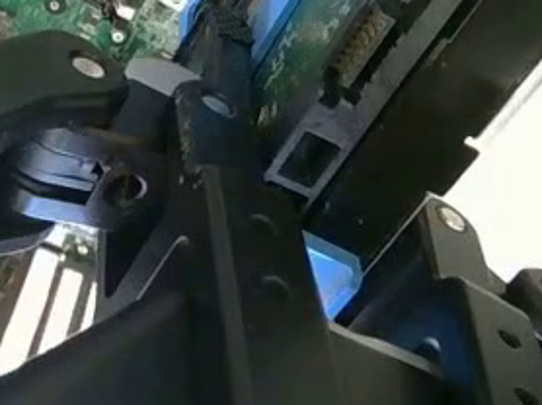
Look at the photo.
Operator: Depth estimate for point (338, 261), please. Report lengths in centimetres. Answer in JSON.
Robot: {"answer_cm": 12.2}
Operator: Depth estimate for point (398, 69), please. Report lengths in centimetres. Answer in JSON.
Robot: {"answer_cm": 11.0}
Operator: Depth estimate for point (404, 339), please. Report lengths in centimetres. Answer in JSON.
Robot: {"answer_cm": 10.9}
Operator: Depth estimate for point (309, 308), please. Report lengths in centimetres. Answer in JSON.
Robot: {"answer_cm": 8.2}
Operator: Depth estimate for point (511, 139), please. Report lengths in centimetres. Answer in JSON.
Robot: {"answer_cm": 49.5}
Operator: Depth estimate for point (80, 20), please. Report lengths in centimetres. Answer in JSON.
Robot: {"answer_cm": 42.4}
